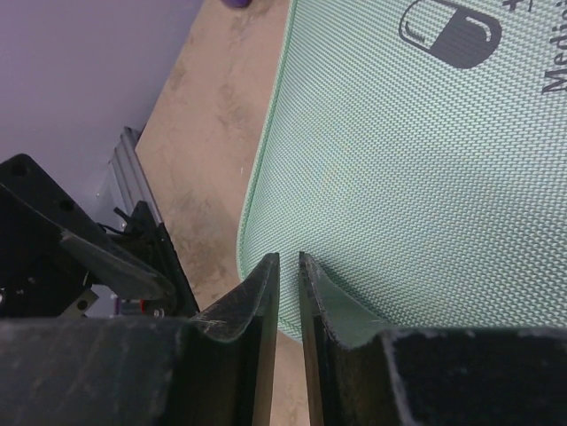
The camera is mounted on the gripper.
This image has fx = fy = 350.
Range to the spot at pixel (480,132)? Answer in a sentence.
The spot at pixel (480,132) appears at a camera distance of 11 centimeters.

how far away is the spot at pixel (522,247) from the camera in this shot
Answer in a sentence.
The camera is separated from the spot at pixel (522,247) by 10 centimeters.

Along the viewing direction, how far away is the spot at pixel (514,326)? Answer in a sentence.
The distance from the camera to the spot at pixel (514,326) comes out to 3 centimeters.

